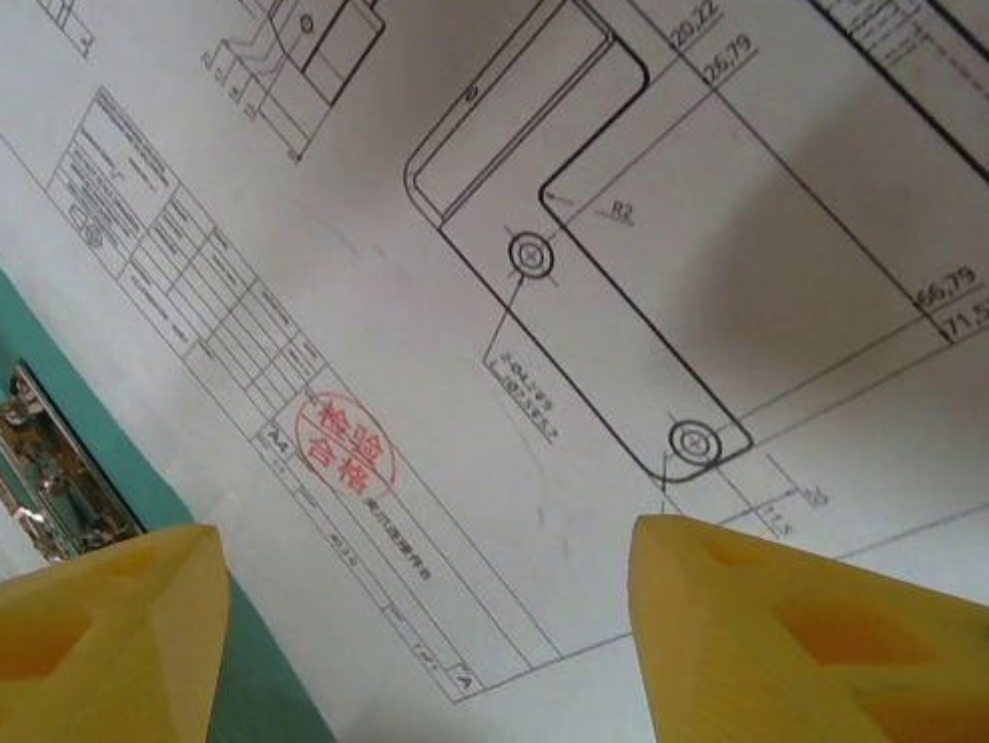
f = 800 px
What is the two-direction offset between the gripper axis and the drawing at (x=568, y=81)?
Right: 2.0 cm, then up: 4.7 cm
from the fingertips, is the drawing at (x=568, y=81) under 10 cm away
Yes
